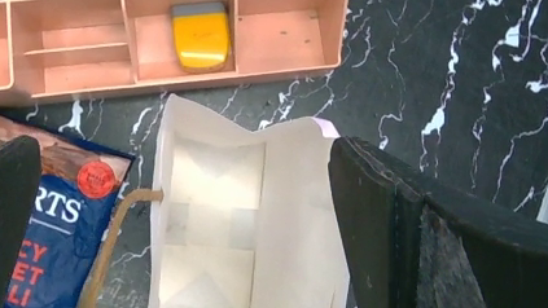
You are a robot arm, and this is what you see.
> I'm aiming for the pale paper bag seen at 239,290: left or right from here?
Right
> Suppose you drive the end effector forward by 0.04 m. Would you still come up short of the pale paper bag seen at 239,290? Reply YES or NO.
YES
